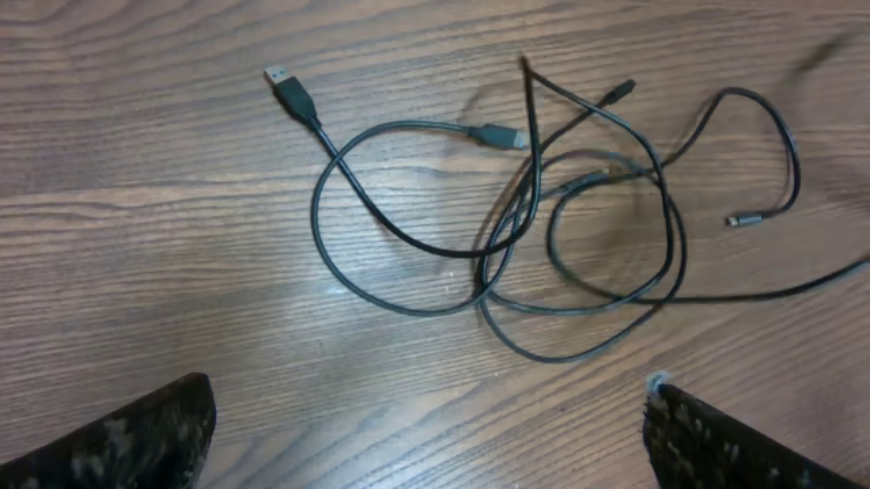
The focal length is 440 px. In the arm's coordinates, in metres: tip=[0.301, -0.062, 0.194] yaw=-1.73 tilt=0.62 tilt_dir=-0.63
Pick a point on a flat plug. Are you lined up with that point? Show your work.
Flat plug: pixel (287, 84)
Spot straight below the gripper: (338, 321)
Error right in the picture ≈ -0.037 m
Error up in the picture ≈ 0.150 m
Picture right, in the arm's axes = (cos(yaw), sin(yaw)) = (cos(-1.73), sin(-1.73)) = (-0.159, -0.987)
Picture up, in the arm's axes = (-sin(yaw), cos(yaw)) = (0.987, -0.159)
Move = error right * picture right + error up * picture up = -0.037 * (-0.159, -0.987) + 0.150 * (0.987, -0.159) = (0.154, 0.013) m
Target = tip + move = (0.301, -0.062) + (0.154, 0.013) = (0.455, -0.049) m
Distance to move = sqrt(0.154^2 + 0.013^2) = 0.155 m
Lined up (within 0.02 m)? 0.155 >= 0.02, so no
